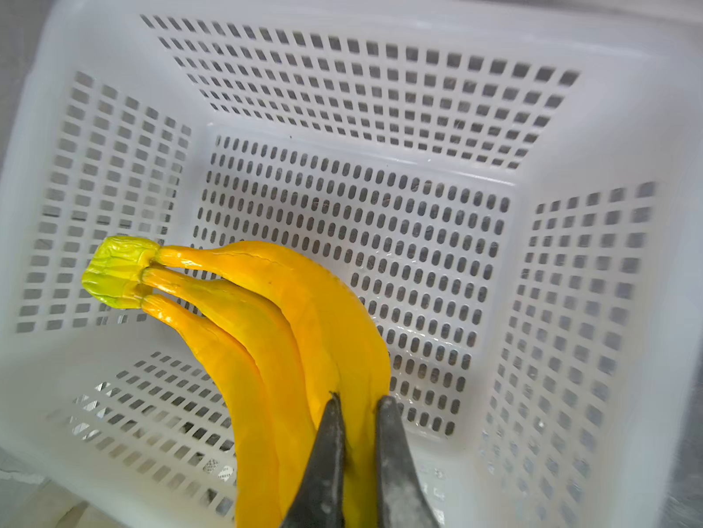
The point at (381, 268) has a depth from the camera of 231 millimetres.
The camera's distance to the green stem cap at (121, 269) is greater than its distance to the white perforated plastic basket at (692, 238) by 66 millimetres.
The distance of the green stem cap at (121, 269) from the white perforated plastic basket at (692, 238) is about 262 millimetres.
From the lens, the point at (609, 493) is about 111 millimetres away.
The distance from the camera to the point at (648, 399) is 108 millimetres.
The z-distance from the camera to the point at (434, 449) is 220 millimetres.
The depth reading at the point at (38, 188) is 186 millimetres.
